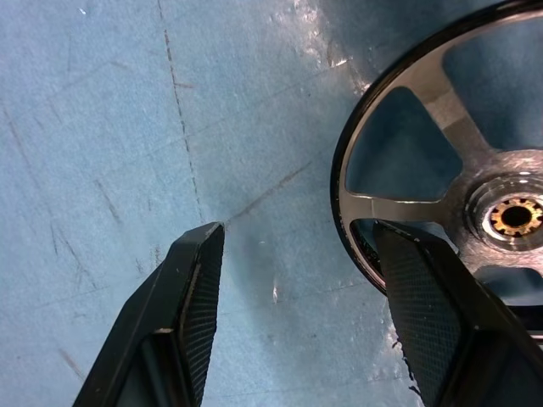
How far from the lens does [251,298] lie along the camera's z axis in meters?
0.133

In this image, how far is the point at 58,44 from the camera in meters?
0.132

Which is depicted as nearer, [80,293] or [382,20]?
[382,20]

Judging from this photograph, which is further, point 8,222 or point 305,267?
point 8,222

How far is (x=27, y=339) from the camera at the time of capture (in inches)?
7.39

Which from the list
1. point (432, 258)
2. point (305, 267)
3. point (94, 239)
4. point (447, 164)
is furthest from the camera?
point (94, 239)

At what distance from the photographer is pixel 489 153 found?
9.2cm

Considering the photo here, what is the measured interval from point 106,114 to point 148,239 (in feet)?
0.177

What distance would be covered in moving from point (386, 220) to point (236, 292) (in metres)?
0.066

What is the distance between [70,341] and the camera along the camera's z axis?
0.577 feet

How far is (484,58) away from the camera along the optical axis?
0.089 metres

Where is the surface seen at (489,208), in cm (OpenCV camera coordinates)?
(6.0, 0.0, 9.1)

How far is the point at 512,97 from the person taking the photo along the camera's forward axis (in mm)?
90

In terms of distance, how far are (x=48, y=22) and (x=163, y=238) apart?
0.098 meters

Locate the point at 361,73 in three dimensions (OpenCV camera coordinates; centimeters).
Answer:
(2.7, -4.1, 10.1)

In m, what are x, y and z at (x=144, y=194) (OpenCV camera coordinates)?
(-0.052, -0.005, 0.137)

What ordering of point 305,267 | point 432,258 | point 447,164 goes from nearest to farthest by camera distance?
point 432,258, point 447,164, point 305,267

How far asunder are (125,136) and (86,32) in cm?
4.2

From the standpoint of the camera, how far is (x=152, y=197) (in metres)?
0.136

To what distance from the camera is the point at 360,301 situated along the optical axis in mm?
118

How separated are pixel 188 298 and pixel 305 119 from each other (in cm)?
7.0

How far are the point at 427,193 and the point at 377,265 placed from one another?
0.029 meters

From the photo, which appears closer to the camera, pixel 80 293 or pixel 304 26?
pixel 304 26
